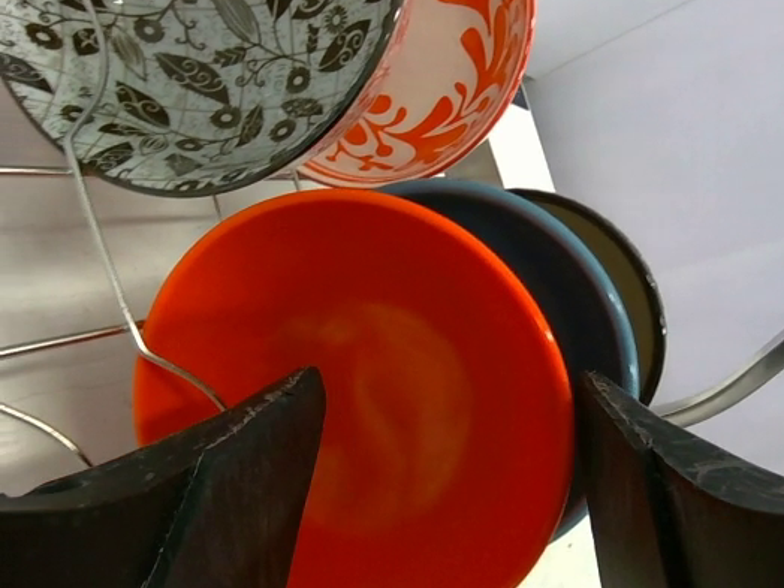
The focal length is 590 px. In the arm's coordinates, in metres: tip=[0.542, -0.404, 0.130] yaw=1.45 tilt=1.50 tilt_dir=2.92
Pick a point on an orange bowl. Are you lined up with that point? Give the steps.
Orange bowl: at (374, 419)
Where the gripper would land, going straight down: (446, 384)
Offset right in the image ≈ 0.000 m
Offset up in the image ≈ -0.004 m
Image right, in the arm's axes = (cos(yaw), sin(yaw)) = (cos(1.45), sin(1.45)) = (0.121, 0.993)
Image up, in the arm's axes = (-sin(yaw), cos(yaw)) = (-0.993, 0.121)
Move = offset right × image right + offset up × image up = 0.000 × (0.121, 0.993) + (-0.004) × (-0.993, 0.121) = (0.004, 0.000) m
Target = tip + move = (0.542, -0.404) + (0.004, 0.000) = (0.546, -0.404) m
Length of the move = √(0.004² + 0.000²) = 0.004 m
Lined up (within 0.02 m)? 0.004 < 0.02, so yes
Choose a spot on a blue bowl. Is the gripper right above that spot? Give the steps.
Blue bowl: at (578, 292)
Where the gripper would land, going straight down: (446, 384)
Offset right in the image ≈ 0.018 m
Offset up in the image ≈ 0.027 m
Image right, in the arm's axes = (cos(yaw), sin(yaw)) = (cos(1.45), sin(1.45)) = (0.121, 0.993)
Image up, in the arm's axes = (-sin(yaw), cos(yaw)) = (-0.993, 0.121)
Move = offset right × image right + offset up × image up = 0.018 × (0.121, 0.993) + 0.027 × (-0.993, 0.121) = (-0.025, 0.021) m
Target = tip + move = (0.542, -0.404) + (-0.025, 0.021) = (0.517, -0.383) m
Length of the move = √((-0.025)² + 0.021²) = 0.033 m
Lined up (within 0.02 m)? 0.033 ≥ 0.02, so no
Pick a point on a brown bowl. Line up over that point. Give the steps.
Brown bowl: at (636, 292)
Where the gripper would land, going straight down: (446, 384)
Offset right in the image ≈ 0.067 m
Offset up in the image ≈ 0.054 m
Image right, in the arm's axes = (cos(yaw), sin(yaw)) = (cos(1.45), sin(1.45)) = (0.121, 0.993)
Image up, in the arm's axes = (-sin(yaw), cos(yaw)) = (-0.993, 0.121)
Move = offset right × image right + offset up × image up = 0.067 × (0.121, 0.993) + 0.054 × (-0.993, 0.121) = (-0.046, 0.073) m
Target = tip + move = (0.542, -0.404) + (-0.046, 0.073) = (0.496, -0.331) m
Length of the move = √((-0.046)² + 0.073²) = 0.086 m
Lined up before moving (within 0.02 m)? 0.086 ≥ 0.02, so no
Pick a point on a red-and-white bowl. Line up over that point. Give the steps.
Red-and-white bowl: at (466, 60)
Where the gripper would land, going straight down: (446, 384)
Offset right in the image ≈ 0.008 m
Offset up in the image ≈ 0.146 m
Image right, in the arm's axes = (cos(yaw), sin(yaw)) = (cos(1.45), sin(1.45)) = (0.121, 0.993)
Image up, in the arm's axes = (-sin(yaw), cos(yaw)) = (-0.993, 0.121)
Move = offset right × image right + offset up × image up = 0.008 × (0.121, 0.993) + 0.146 × (-0.993, 0.121) = (-0.144, 0.026) m
Target = tip + move = (0.542, -0.404) + (-0.144, 0.026) = (0.398, -0.378) m
Length of the move = √((-0.144)² + 0.026²) = 0.146 m
Lined up before moving (within 0.02 m)? 0.146 ≥ 0.02, so no
